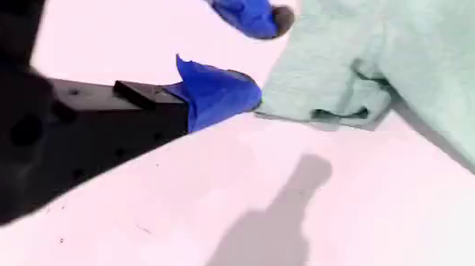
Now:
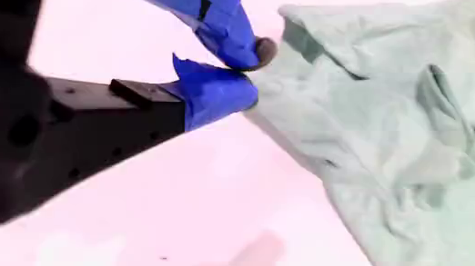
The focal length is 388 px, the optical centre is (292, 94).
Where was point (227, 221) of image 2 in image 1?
[284, 256]
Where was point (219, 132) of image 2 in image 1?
[273, 140]
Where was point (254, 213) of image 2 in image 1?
[320, 245]
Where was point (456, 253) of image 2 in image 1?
out of view
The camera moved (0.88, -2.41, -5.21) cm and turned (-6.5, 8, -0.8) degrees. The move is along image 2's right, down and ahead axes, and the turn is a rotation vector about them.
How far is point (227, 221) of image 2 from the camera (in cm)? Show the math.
Same point in image 1: (284, 256)
Lens distortion: too large to triangulate
Depth ≈ 21.1 cm
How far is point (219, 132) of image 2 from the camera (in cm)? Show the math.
Same point in image 1: (273, 140)
Lens distortion: too large to triangulate
Depth ≈ 25.2 cm
